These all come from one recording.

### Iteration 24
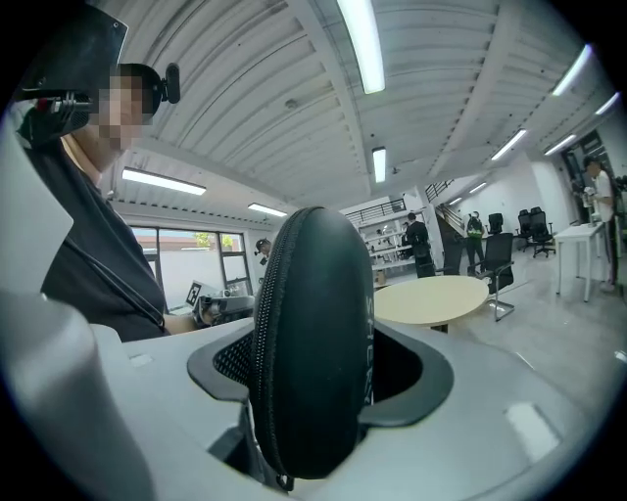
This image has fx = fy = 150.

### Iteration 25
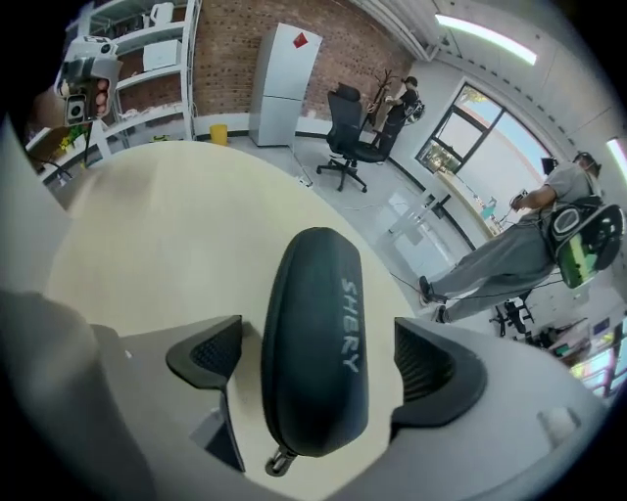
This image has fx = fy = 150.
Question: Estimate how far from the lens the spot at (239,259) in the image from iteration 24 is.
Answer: 4.53 metres

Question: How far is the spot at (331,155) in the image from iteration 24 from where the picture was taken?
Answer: 2.35 metres

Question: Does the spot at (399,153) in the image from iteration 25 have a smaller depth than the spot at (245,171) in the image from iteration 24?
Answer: No

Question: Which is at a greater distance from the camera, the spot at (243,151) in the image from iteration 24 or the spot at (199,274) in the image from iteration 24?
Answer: The spot at (199,274) in the image from iteration 24

